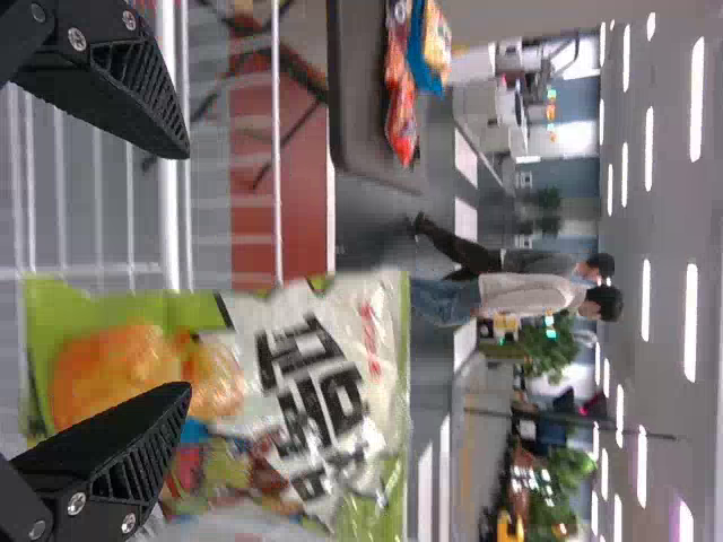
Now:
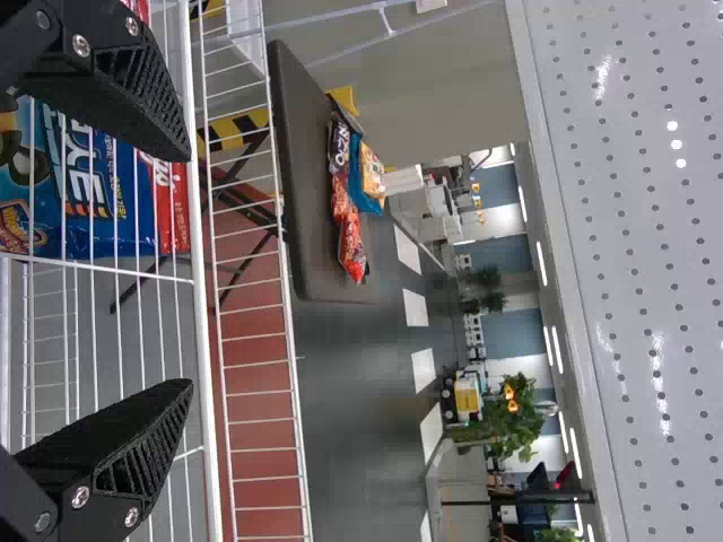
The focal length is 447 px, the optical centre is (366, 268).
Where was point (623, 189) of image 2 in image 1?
out of view
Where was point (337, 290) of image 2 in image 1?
[381, 171]
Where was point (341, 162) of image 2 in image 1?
[401, 17]
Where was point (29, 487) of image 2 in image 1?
on the gripper
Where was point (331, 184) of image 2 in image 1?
[386, 42]
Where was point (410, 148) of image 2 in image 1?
[486, 21]
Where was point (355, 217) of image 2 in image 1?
[410, 87]
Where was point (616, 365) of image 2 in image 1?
out of view
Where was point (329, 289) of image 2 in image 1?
[372, 168]
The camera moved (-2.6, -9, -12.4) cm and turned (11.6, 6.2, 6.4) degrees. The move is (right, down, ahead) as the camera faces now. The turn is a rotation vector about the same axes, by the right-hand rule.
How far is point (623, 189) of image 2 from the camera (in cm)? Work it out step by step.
Same point in image 1: out of view, so can't triangulate
Depth ≈ 35.8 cm
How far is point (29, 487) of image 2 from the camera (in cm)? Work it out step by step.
Same point in image 1: it moves with the camera, so can't triangulate
Depth ≈ 9.3 cm
